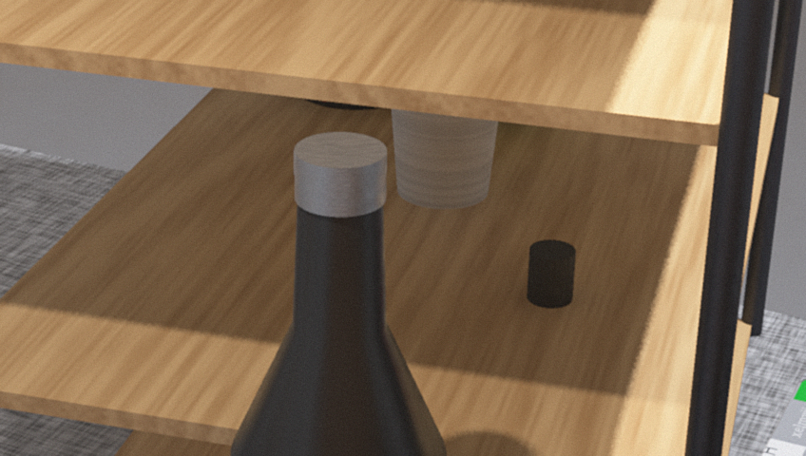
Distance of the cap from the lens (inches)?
30.7 inches.
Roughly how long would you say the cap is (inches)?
1.2 inches.
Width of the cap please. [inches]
0.8 inches.
